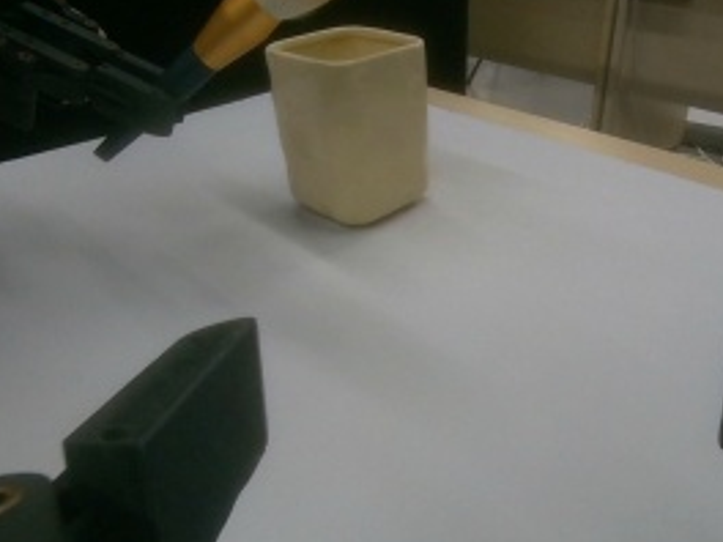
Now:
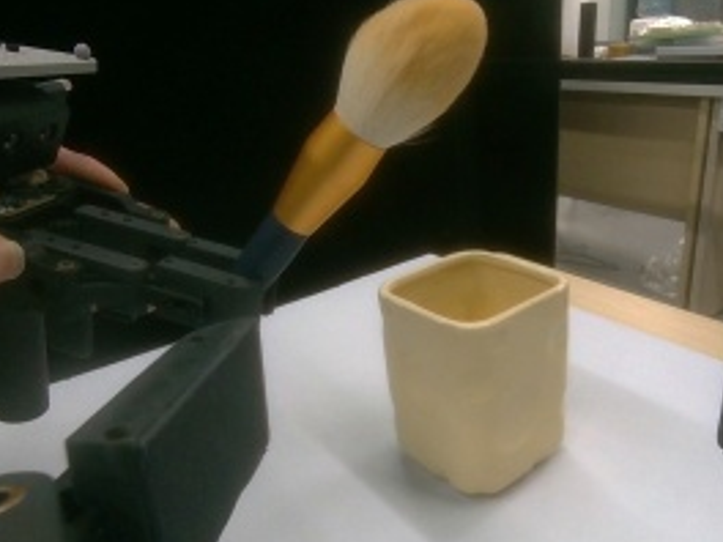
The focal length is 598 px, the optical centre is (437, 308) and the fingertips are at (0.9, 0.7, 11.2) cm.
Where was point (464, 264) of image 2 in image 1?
[342, 36]
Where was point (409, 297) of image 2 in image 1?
[292, 51]
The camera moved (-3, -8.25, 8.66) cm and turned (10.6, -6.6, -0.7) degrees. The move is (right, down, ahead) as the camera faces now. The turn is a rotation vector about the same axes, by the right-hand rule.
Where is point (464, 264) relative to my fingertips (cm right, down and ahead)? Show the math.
Match in image 1: (342, 36)
Lens distortion: small
Without the rotation = (342, 36) rotated by (-10.6, 6.6, 0.7) degrees = (418, 162)
Disparity in y = 162 − 264 = -102 px
Pixels from centre = 162 − 308 = -146 px
Depth = (focal length × move down − pixels from centre × move ahead) ÷ disparity = (598 × (-8.25) − (-146) × 8.66) ÷ (-102) = (-4933.5 − (-1264.36)) ÷ (-102) = -3669.14 ÷ (-102) = 36.0 cm
Right of the camera = (x − centre x) × depth ÷ focal length = (464 − 437) × 36.0 ÷ 598 = 1.6 cm
Down from the camera = (y − centre y) × depth ÷ focal length = (264 − 308) × 36.0 ÷ 598 = -2.6 cm
Offset = (right, down, depth) − fingertips = (1.6, -2.6, 36.0) − (0.9, 0.7, 11.2) = (0.7, -3.3, 24.8) cm
Would the fingertips close on that exact spot? no
